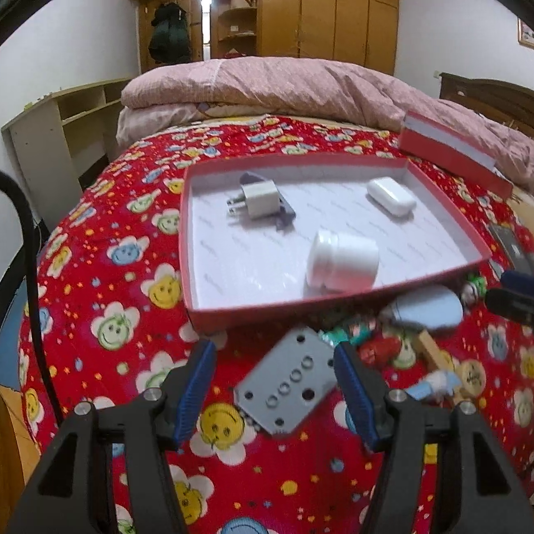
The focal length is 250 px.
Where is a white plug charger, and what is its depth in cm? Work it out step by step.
Position in the image: (259, 197)
Edge pixels: (250, 183), (257, 218)
Size in pixels = sqrt((257 - 250)^2 + (218 - 183)^2) = 36 px
True size ≈ 3.2 cm
Depth = focal length * true size / size in pixels = 250 * 3.2 / 36 = 22.2 cm
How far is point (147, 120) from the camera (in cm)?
57.4
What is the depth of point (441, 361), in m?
0.141
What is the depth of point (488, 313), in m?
0.180
